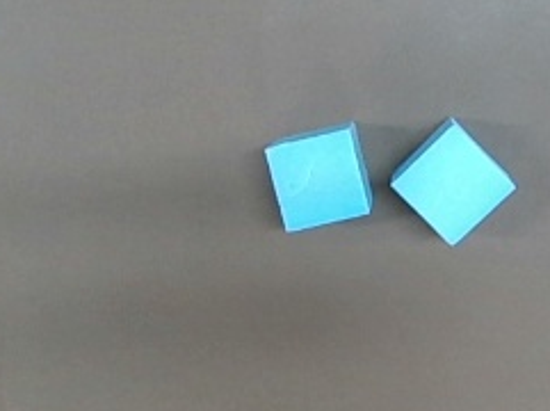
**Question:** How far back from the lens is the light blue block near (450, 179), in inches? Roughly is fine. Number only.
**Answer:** 24

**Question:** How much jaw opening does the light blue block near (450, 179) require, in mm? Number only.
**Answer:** 64

